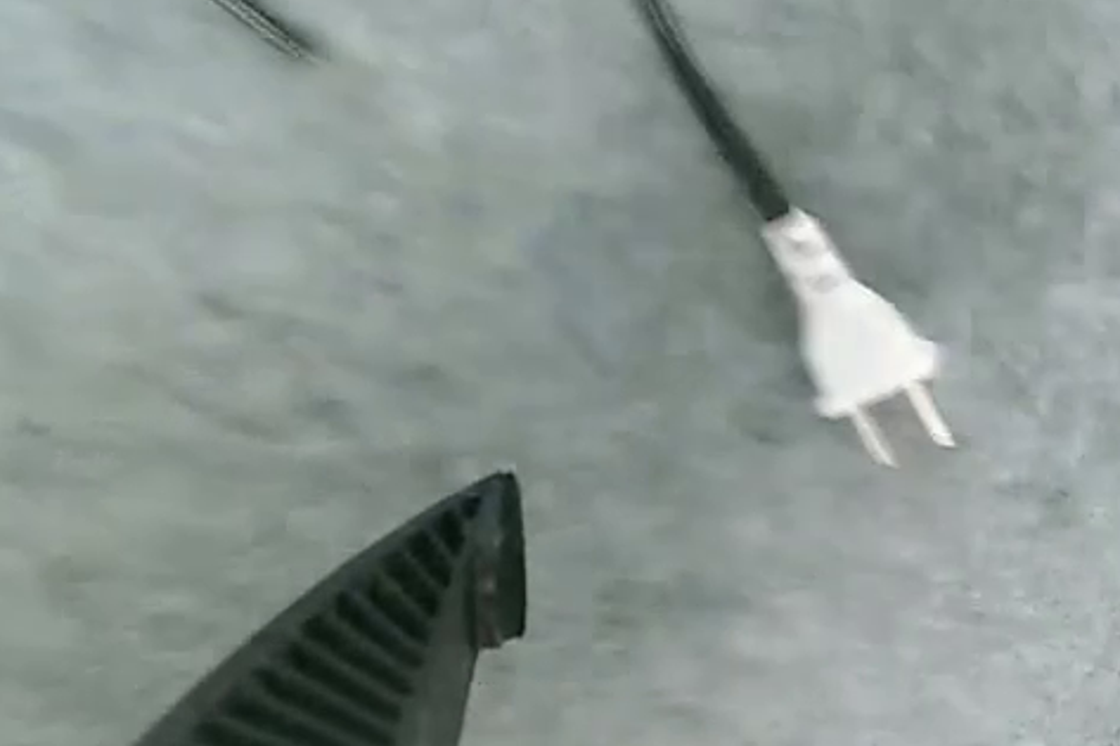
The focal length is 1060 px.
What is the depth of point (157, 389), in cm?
18.8
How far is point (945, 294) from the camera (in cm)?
22.4
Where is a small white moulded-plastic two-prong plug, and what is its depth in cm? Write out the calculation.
Position in the image: (867, 358)
Edge pixels: (800, 350), (902, 318)
Size in the image = √((902 - 800)² + (350 - 318)²) = 107 px
Actual size ≈ 2.1 cm
Depth = focal length · actual size / size in the image = 1060 · 2.1 / 107 = 20.8 cm
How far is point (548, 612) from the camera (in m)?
0.212
